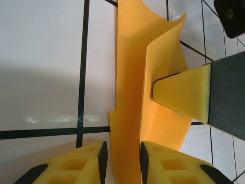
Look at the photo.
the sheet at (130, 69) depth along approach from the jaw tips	5 cm
